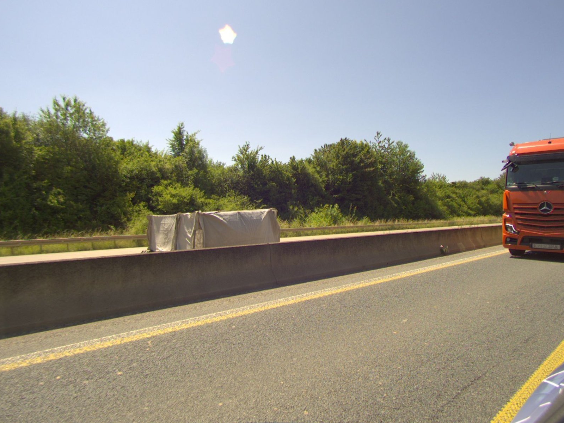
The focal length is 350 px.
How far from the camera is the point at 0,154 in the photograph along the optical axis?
2449cm

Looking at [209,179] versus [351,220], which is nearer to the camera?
[209,179]

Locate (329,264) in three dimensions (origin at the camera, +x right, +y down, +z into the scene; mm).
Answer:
(1131, 1203, 8377)

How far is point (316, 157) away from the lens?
5127cm

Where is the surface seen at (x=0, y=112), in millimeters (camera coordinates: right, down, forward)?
(-20287, -6887, 24635)

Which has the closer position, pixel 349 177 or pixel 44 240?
pixel 44 240

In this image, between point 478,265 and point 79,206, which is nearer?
point 478,265

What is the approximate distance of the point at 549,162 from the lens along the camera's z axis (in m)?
11.2

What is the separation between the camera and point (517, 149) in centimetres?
1169

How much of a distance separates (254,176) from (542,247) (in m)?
31.0

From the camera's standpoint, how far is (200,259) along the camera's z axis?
6.22 metres

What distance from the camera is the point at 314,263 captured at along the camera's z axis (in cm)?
808

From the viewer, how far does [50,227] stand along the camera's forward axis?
23289mm

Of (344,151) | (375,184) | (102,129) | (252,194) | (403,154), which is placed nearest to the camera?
(102,129)

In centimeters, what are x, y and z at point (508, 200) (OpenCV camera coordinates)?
(742, -34, 1163)

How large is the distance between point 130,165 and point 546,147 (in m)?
27.6

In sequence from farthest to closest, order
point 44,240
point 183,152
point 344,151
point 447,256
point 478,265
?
point 344,151
point 183,152
point 44,240
point 447,256
point 478,265

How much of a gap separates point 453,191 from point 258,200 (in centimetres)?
5423

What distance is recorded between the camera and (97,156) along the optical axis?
2739 centimetres

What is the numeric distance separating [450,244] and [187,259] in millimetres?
10420

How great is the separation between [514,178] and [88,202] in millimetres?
27865

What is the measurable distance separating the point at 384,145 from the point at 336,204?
79.6 feet

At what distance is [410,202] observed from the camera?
5695 cm
